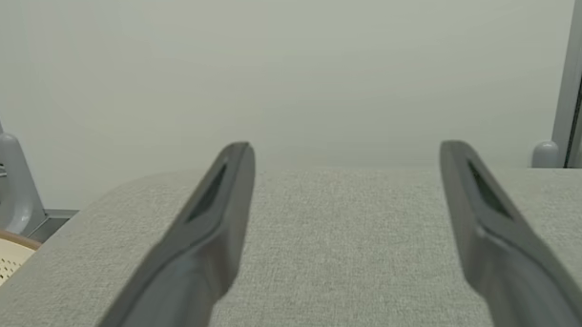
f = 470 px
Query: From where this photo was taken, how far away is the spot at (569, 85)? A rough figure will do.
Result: 68 centimetres
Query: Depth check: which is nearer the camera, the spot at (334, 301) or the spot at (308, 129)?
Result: the spot at (334, 301)
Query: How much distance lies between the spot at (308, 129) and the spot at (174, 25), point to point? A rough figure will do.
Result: 27 centimetres
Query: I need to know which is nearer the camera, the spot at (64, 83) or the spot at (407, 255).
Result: the spot at (407, 255)
